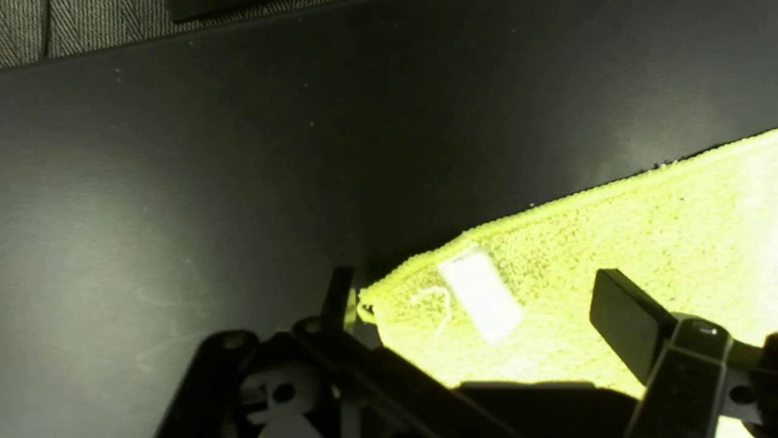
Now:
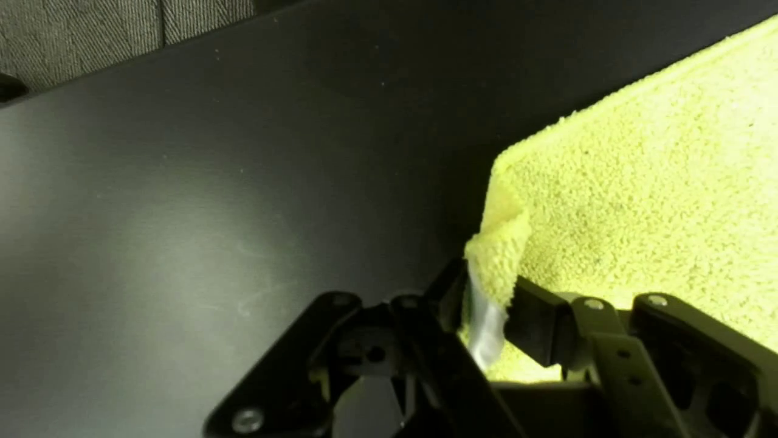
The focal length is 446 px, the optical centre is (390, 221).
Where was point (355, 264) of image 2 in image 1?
[276, 313]
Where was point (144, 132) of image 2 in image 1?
[19, 158]
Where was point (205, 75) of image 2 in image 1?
[101, 97]
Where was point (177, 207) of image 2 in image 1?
[62, 247]
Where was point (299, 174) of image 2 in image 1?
[214, 214]
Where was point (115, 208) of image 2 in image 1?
out of view
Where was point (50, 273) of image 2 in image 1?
out of view
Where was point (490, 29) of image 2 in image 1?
[426, 75]
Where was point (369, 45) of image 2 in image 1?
[298, 80]
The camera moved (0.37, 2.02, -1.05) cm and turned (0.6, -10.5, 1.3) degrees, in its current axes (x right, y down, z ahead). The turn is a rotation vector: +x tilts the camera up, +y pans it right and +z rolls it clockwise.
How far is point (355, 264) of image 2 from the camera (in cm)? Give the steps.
Same point in image 1: (276, 313)
Lens distortion: small
With the camera's turn undone = (276, 313) rotated by (-0.6, 10.5, -1.3) degrees = (362, 317)
Disparity in y = 317 − 264 = 53 px
Pixels from centre = 317 − 221 = 96 px
Depth = (focal length × move down − pixels from centre × move ahead) / disparity = (446 × 2.02 − 96 × (-1.05)) / 53 = (900.92 − (-100.8)) / 53 = 1001.72 / 53 = 18.9 cm
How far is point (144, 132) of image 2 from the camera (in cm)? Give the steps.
Same point in image 1: (19, 158)
Lens distortion: small
With the camera's turn undone = (19, 158) rotated by (-0.6, 10.5, -1.3) degrees = (139, 177)
Disparity in y = 177 − 132 = 45 px
Pixels from centre = 177 − 221 = -44 px
Depth = (focal length × move down − pixels from centre × move ahead) / disparity = (446 × 2.02 − (-44) × (-1.05)) / 45 = (900.92 − 46.2) / 45 = 854.72 / 45 = 19.0 cm
